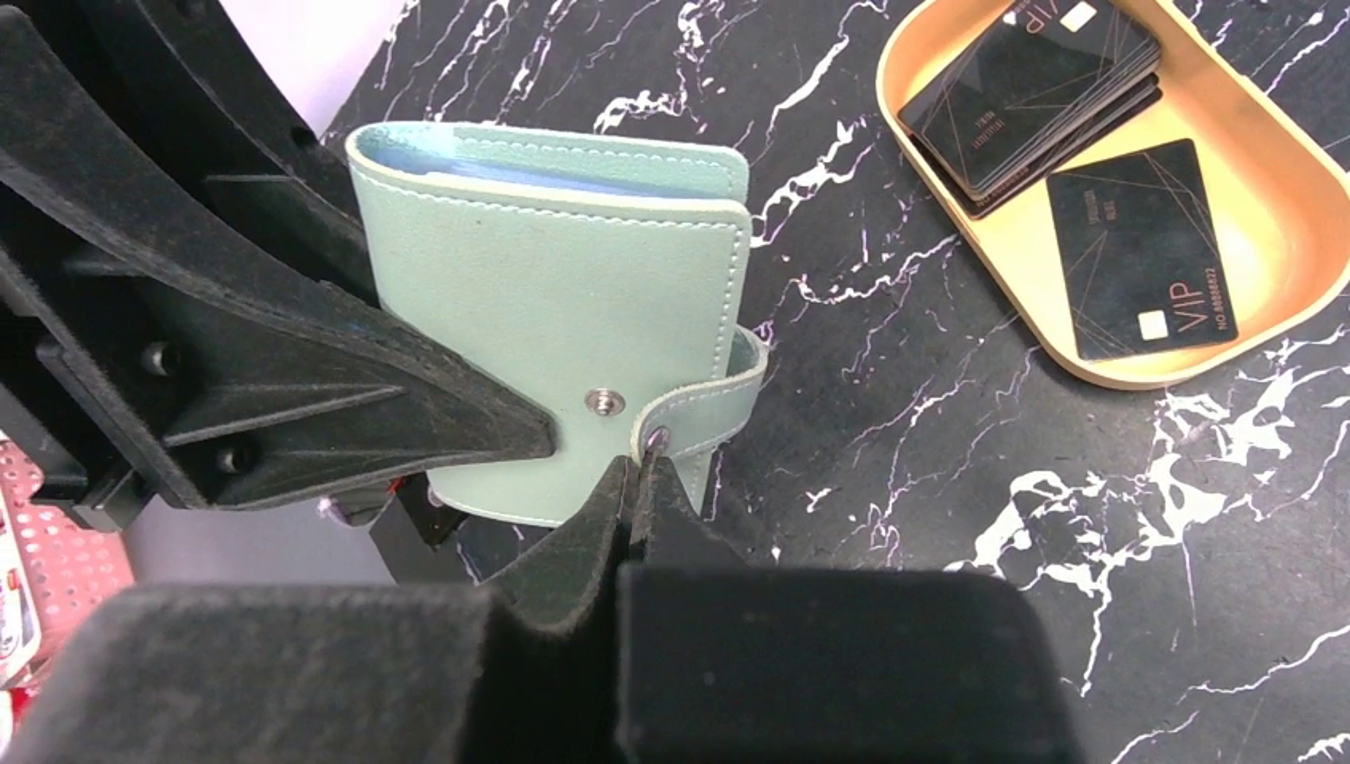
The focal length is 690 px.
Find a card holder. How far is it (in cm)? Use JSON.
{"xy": [559, 239], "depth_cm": 12.5}
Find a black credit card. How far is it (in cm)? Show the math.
Pixel: (1150, 303)
Edge pixels: (1117, 158), (1160, 351)
Span in pixels = sqrt((1160 - 1117)**2 + (351 - 158)**2) = 198 px
Real span ~ 8.3 cm
Distance from the camera = focal length * real span / span in pixels = 690 * 8.3 / 198 = 28.9 cm
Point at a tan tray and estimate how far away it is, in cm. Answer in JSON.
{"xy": [1277, 187], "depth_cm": 25.5}
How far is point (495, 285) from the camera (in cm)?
13.4
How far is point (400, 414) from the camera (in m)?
0.156
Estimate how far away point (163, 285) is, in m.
0.131
